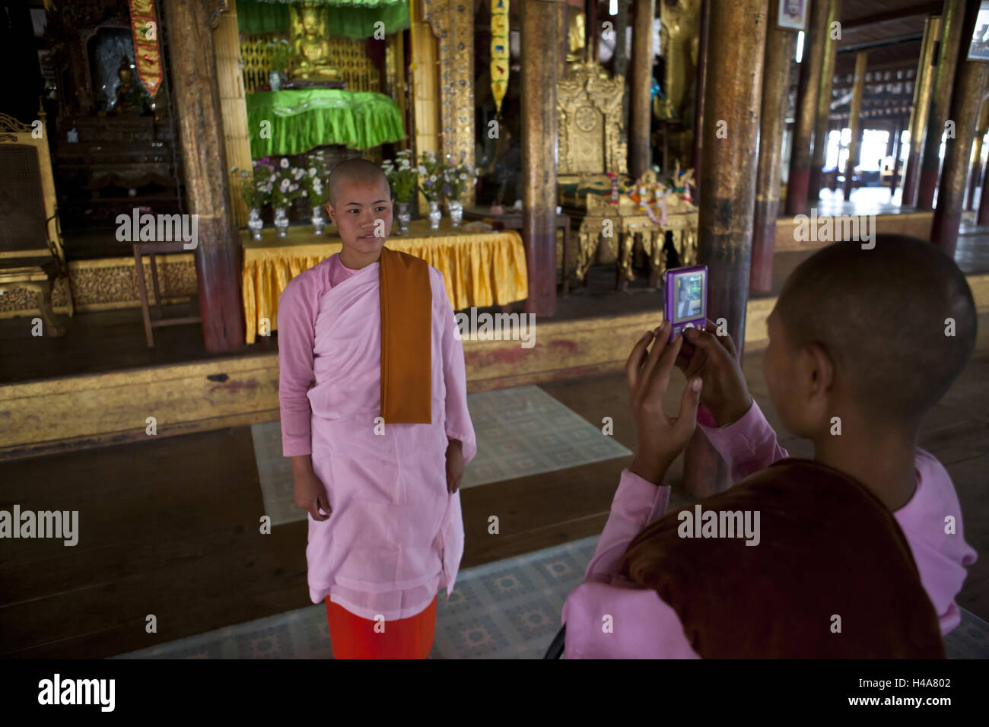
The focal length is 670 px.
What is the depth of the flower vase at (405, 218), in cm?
533.6
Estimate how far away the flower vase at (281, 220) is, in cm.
509.4
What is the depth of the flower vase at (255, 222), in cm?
505.9
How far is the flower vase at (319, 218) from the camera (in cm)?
523.8
